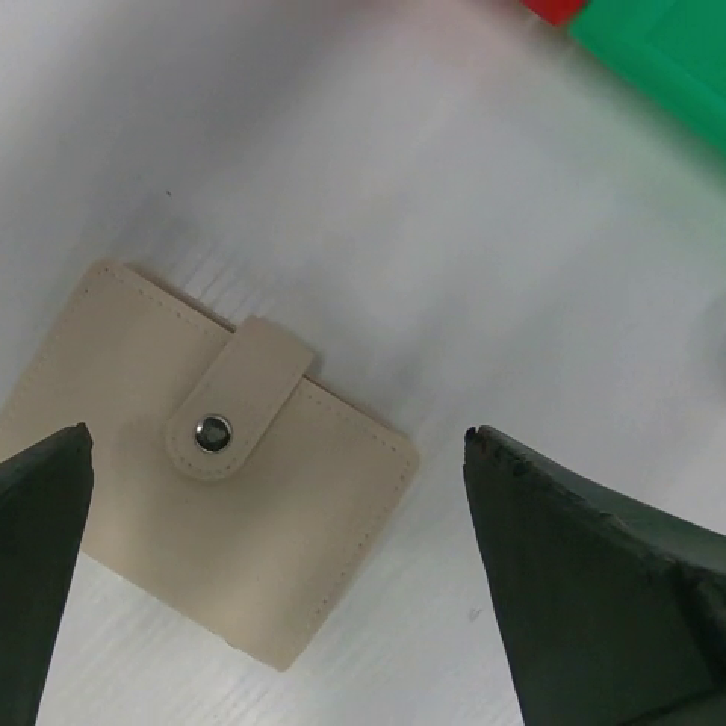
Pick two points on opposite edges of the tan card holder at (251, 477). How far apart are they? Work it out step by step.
True size ≈ 11.0 cm
Edges: (41, 351), (363, 554)
Size in the image = √((363 − 41)² + (554 − 351)²) = 381 px
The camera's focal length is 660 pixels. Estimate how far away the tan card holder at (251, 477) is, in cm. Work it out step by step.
Depth = focal length × true size / size in the image = 660 × 11.0 / 381 = 19.1 cm
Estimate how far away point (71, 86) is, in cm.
19.4
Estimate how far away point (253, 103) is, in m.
0.19
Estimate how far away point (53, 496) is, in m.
0.12
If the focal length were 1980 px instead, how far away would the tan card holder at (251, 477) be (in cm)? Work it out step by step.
Depth = focal length × true size / size in the image = 1980 × 11.0 / 381 = 57.2 cm
